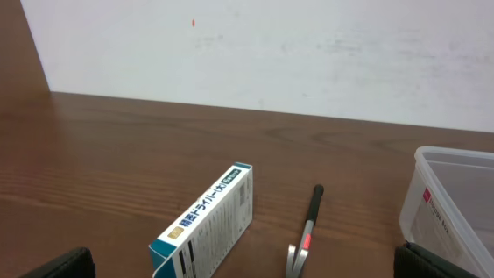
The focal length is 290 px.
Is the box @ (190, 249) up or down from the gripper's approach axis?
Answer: down
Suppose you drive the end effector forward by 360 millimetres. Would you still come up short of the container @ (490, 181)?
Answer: No
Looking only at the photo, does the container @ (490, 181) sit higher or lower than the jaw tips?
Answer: Higher
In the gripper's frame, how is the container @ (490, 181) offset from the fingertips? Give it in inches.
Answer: 10.0 to the right, 3.2 down, 7.5 forward
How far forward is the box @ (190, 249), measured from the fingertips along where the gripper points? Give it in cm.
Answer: 10.0
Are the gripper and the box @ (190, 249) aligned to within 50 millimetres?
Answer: No
